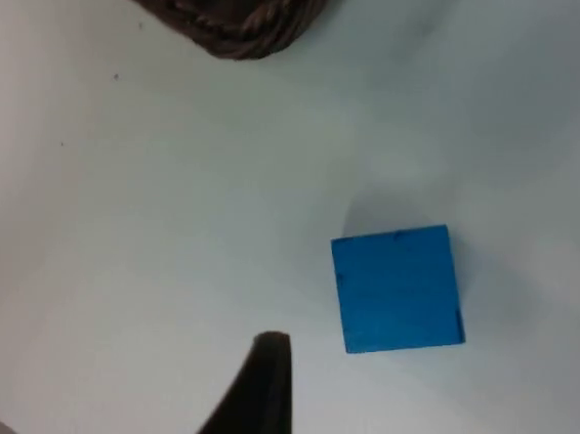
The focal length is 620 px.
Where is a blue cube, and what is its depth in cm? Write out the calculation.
Pixel: (397, 285)
Opposite edges: (339, 298), (456, 283)
Apparent size = √((456 − 339)² + (298 − 283)²) = 118 px
Physical size ≈ 4.9 cm
Distance = focal length × physical size ÷ apparent size = 620 × 4.9 ÷ 118 = 25.7 cm
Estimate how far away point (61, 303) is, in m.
0.337
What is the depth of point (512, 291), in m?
0.298
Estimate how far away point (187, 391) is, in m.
0.321
